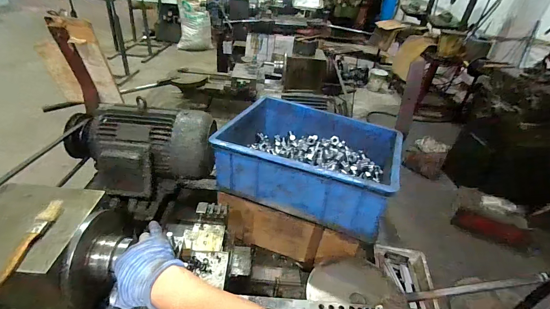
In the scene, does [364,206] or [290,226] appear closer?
[364,206]

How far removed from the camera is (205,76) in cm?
140.0

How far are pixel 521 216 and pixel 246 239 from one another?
1.810 meters

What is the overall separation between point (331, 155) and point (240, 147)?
0.797ft

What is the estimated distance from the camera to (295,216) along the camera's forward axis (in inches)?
26.15

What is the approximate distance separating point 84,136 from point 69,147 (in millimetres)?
48

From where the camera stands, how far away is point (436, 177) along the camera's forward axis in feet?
7.450

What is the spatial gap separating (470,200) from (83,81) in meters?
2.335

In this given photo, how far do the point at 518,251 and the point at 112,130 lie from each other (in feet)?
7.636

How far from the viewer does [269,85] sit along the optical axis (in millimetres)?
1375

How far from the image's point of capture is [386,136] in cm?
77.6

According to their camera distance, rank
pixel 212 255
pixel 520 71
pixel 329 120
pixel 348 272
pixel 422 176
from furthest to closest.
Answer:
1. pixel 422 176
2. pixel 520 71
3. pixel 329 120
4. pixel 348 272
5. pixel 212 255

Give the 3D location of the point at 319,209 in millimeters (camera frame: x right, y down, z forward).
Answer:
(97, 119, 617)

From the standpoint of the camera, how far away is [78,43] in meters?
0.753

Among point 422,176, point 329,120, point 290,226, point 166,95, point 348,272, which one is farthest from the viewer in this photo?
point 422,176

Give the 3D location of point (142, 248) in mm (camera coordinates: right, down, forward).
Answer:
(-192, 136, 407)

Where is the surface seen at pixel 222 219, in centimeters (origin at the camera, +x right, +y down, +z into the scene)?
(-11.6, 14.3, 62.7)

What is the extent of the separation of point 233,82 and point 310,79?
14.49 inches

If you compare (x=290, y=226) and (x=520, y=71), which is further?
(x=520, y=71)

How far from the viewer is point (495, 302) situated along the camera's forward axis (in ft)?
4.808

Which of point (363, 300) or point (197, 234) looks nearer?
point (363, 300)

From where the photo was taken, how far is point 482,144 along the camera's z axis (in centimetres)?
203.2

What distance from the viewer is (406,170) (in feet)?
7.971
